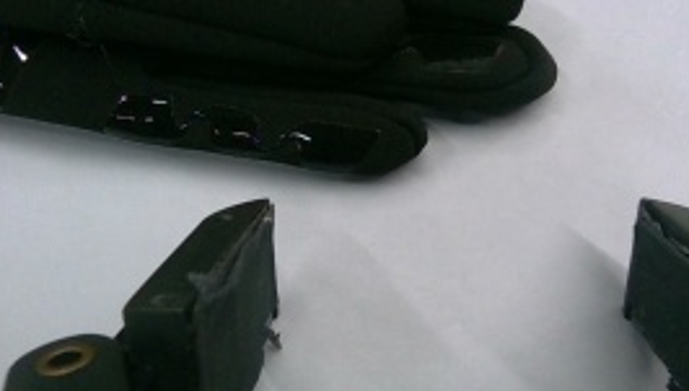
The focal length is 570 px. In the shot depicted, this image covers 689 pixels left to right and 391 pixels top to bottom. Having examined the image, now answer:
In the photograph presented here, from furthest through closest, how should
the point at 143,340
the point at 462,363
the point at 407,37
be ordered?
the point at 407,37
the point at 462,363
the point at 143,340

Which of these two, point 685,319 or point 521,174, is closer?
point 685,319

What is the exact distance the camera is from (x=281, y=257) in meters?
0.12

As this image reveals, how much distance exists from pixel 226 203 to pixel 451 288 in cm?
5.2

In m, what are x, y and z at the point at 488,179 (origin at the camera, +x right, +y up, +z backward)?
(0.032, 0.003, -0.121)

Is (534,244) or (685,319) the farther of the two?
(534,244)

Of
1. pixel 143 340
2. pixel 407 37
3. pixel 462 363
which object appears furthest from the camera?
pixel 407 37

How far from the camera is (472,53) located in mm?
127

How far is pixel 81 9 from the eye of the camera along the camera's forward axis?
0.407ft

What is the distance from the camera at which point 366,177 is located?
12.5 cm

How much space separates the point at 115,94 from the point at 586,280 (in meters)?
0.11

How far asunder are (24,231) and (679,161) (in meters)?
0.14

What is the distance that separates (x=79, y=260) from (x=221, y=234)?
5.6 centimetres

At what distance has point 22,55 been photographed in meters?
0.13

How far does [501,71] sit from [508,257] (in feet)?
0.14

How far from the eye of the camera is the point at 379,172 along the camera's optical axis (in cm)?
12.2

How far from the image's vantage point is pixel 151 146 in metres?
0.14

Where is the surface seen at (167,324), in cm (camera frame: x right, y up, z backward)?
(-1.9, -1.4, -6.3)

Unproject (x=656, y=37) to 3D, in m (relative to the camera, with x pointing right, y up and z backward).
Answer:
(0.080, 0.040, -0.136)

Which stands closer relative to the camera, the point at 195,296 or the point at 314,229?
the point at 195,296

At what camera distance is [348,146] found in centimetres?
12.2

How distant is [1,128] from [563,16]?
5.55 inches

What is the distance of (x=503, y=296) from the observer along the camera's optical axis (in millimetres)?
108
